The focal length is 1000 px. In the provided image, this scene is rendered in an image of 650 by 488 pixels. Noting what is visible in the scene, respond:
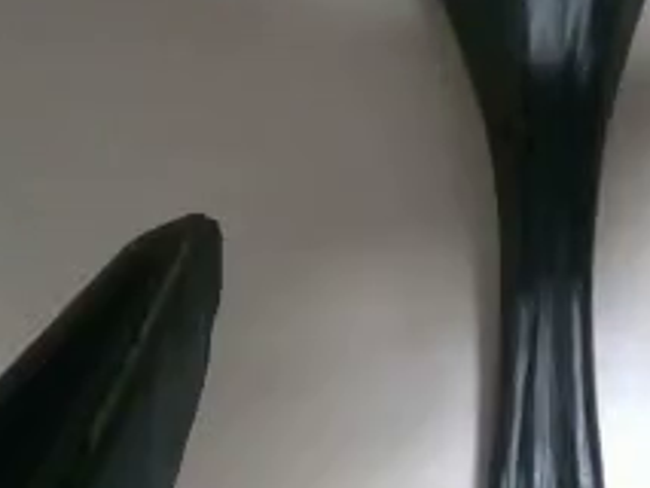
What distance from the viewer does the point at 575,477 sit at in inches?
7.18

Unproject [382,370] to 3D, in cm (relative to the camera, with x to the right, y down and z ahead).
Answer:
(1.2, 2.5, 19.5)

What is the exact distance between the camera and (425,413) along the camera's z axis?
7.68 inches

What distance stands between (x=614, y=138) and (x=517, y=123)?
2.6cm

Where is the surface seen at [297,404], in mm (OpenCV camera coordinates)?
(-5, 31, 196)

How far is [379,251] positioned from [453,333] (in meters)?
0.021

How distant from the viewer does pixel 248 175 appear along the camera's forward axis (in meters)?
0.195

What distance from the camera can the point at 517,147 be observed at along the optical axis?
0.178 metres

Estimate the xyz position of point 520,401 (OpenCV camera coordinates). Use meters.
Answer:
(0.037, 0.030, 0.183)

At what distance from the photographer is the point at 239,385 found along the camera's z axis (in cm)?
19.6

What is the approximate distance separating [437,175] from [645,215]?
0.042 meters

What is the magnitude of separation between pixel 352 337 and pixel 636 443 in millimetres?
61

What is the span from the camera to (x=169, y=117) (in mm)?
195

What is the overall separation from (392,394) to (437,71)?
0.063 metres

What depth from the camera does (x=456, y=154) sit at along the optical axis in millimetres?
192

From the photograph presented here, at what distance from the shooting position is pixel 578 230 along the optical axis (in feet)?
0.584

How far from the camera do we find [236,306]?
19.6 centimetres
